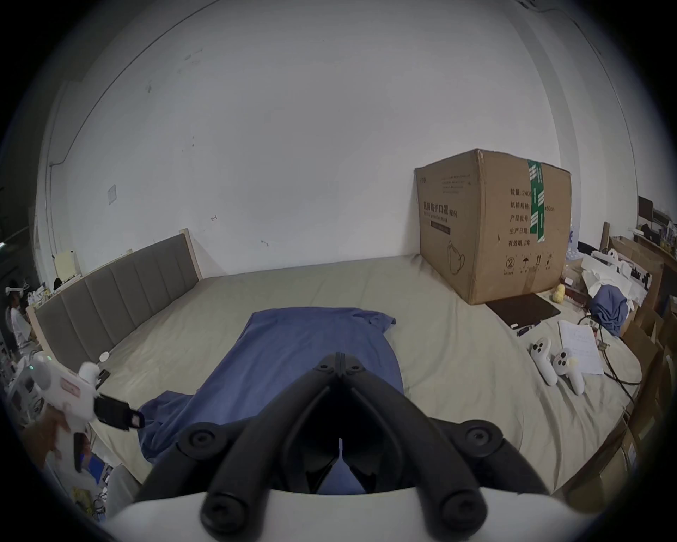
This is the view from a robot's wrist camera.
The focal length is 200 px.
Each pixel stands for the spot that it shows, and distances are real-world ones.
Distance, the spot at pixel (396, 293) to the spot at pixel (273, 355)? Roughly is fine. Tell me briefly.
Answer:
Close to 48 cm.
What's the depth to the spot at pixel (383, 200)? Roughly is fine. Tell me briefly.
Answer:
The spot at pixel (383, 200) sits about 103 cm away.
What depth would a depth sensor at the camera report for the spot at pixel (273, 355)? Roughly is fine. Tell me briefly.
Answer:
About 47 cm.
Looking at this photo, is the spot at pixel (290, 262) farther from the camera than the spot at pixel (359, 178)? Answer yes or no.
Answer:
Yes.
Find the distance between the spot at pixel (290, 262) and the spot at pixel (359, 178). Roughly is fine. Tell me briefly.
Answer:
About 63 cm.
